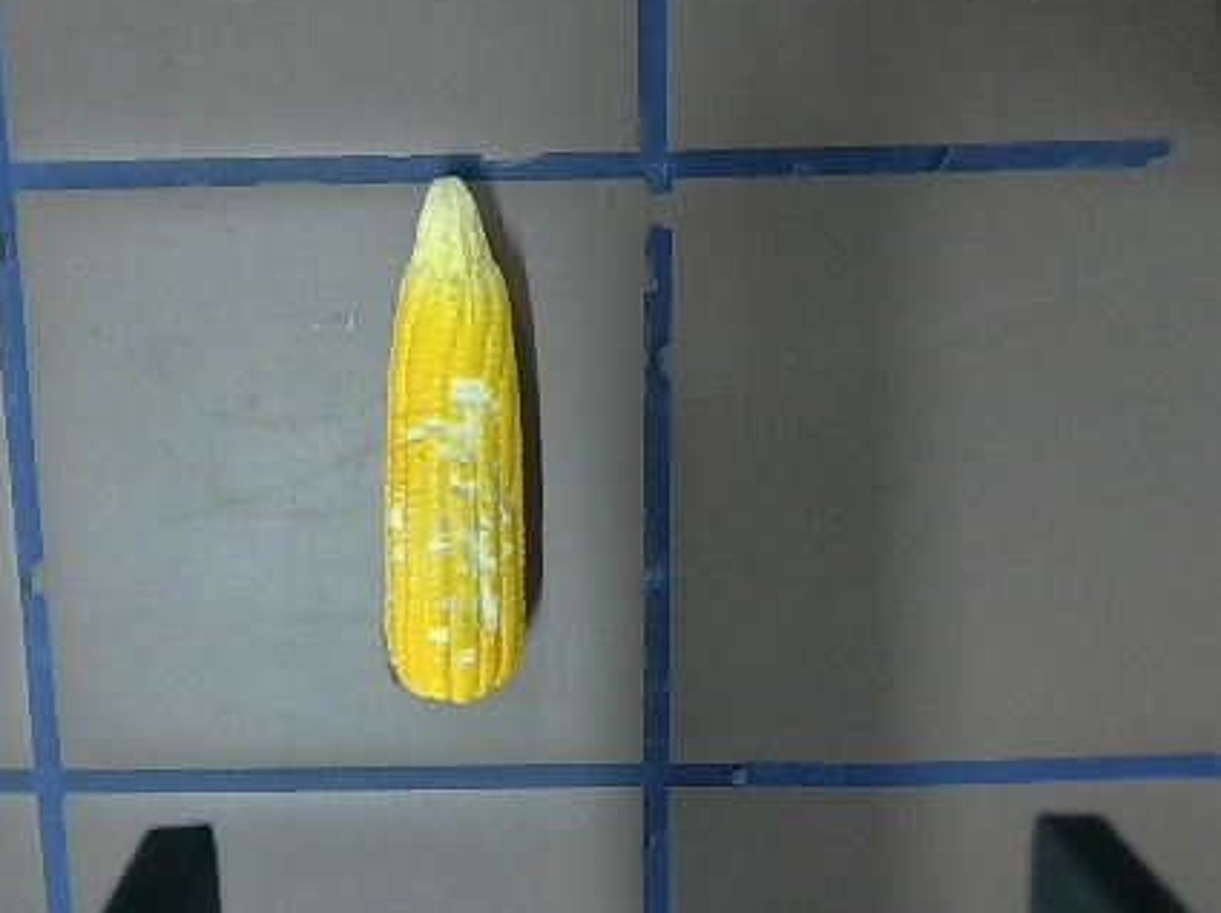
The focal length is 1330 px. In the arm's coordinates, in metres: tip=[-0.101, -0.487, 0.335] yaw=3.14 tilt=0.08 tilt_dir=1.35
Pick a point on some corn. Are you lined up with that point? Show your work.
Corn: pixel (455, 406)
Going straight down, the gripper lands at: (559, 362)
Error right in the picture ≈ -0.037 m
Error up in the picture ≈ -0.007 m
Picture right, in the arm's axes = (cos(yaw), sin(yaw)) = (cos(3.14), sin(3.14)) = (-1.000, 0.002)
Picture up, in the arm's axes = (-sin(yaw), cos(yaw)) = (-0.002, -1.000)
Move = error right × picture right + error up × picture up = -0.037 × (-1.000, 0.002) + (-0.007) × (-0.002, -1.000) = (0.037, 0.007) m
New position = tip + move = (-0.101, -0.487) + (0.037, 0.007) = (-0.064, -0.480) m
Length of the move = √(0.037² + 0.007²) = 0.038 m
Lined up (within 0.02 m)? 0.038 ≥ 0.02, so no
